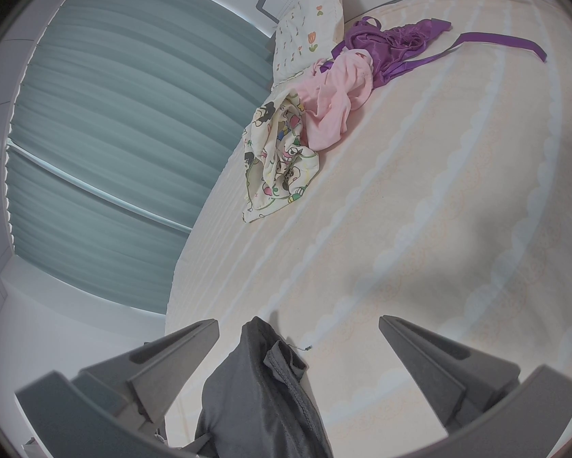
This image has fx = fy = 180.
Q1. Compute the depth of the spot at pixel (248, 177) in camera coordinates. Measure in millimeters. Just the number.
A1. 309

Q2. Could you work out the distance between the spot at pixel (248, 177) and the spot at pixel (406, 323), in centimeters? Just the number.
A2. 30.5

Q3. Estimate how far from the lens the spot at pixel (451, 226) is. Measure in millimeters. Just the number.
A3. 103

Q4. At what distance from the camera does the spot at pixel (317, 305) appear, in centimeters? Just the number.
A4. 17.8

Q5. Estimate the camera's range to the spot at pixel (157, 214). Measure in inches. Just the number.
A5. 56.7

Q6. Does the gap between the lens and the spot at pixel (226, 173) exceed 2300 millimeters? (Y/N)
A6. N.

